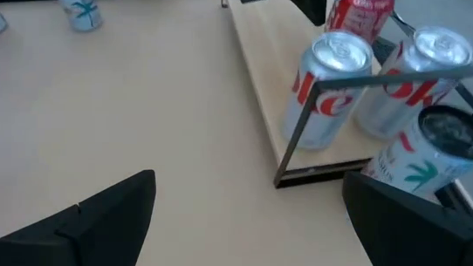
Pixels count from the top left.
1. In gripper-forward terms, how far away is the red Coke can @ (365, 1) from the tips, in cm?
24.9 cm
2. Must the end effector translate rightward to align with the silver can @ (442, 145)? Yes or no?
yes
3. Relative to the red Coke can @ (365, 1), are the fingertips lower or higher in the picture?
lower
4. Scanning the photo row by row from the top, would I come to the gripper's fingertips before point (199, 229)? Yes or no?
yes
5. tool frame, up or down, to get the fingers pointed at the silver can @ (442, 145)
down
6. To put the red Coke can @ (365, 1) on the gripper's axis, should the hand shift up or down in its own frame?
up
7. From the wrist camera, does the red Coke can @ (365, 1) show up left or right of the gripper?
right
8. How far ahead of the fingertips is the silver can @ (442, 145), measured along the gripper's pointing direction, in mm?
102 mm
